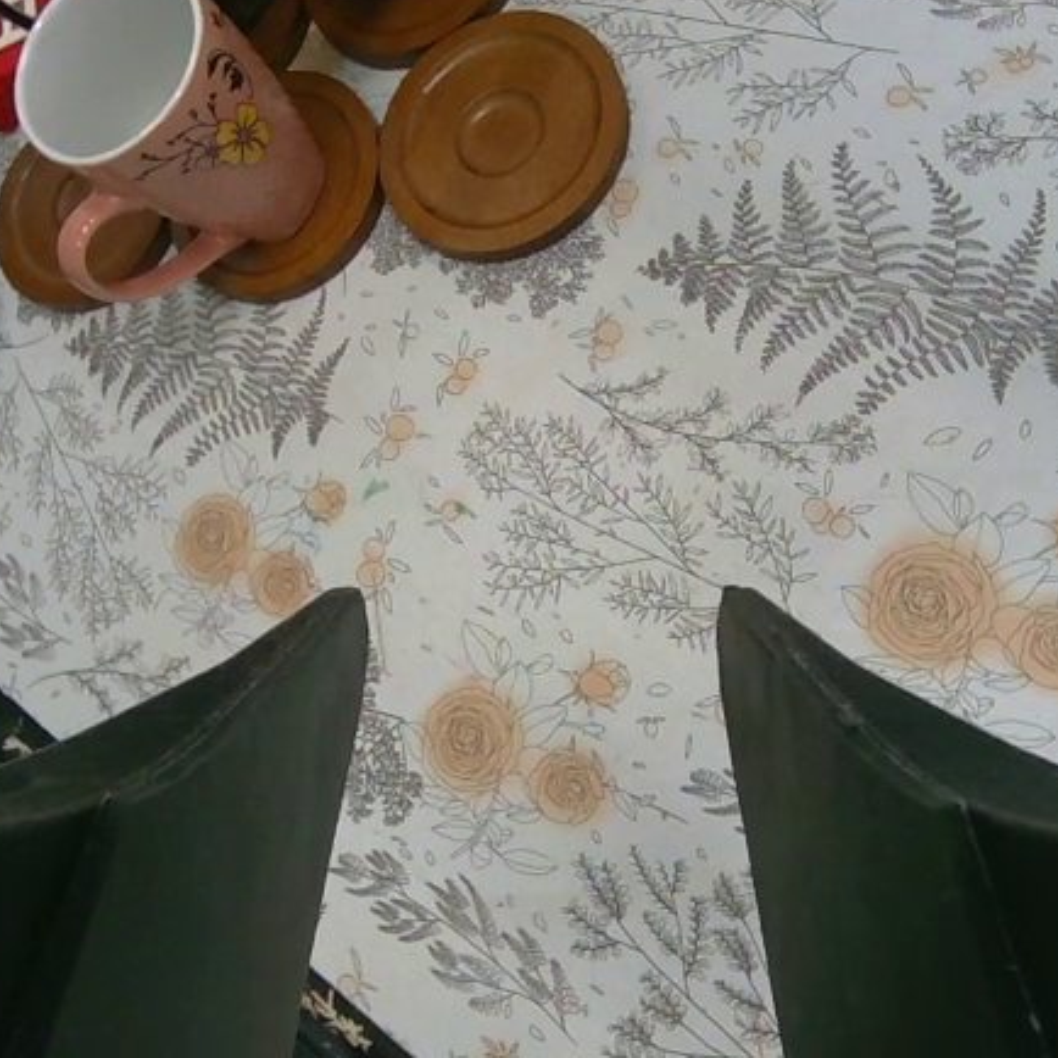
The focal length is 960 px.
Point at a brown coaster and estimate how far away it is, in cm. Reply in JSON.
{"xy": [508, 125], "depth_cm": 40.0}
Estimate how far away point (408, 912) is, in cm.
35.6
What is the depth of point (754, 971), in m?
0.315
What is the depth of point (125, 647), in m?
0.419
